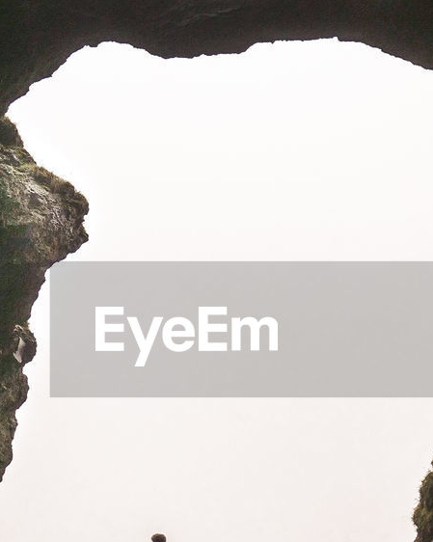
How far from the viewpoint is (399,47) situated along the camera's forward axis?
49.6ft

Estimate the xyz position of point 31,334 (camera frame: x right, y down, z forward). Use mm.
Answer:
(-4041, 1385, 19464)

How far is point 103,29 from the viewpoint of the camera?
49.4 ft

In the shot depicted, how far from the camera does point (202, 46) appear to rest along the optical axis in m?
15.4

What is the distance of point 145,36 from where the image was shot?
15.2 meters

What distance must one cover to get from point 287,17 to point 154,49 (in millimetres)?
2320

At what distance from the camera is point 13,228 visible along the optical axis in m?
15.4

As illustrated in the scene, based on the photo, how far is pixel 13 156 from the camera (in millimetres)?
17255

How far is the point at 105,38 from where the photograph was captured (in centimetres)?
1540

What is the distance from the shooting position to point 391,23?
14.5 m

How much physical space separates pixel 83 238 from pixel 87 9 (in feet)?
17.4

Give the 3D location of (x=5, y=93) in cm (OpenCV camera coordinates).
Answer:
(-353, -296, 1515)

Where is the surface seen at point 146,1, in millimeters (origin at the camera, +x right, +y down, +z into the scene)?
(-1138, -4310, 14720)

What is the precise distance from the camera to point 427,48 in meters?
14.9
